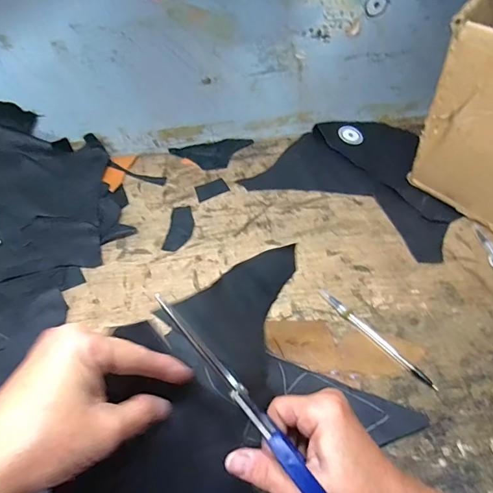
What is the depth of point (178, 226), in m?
0.589
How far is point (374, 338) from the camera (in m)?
0.451
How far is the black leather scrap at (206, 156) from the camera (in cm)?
69.6
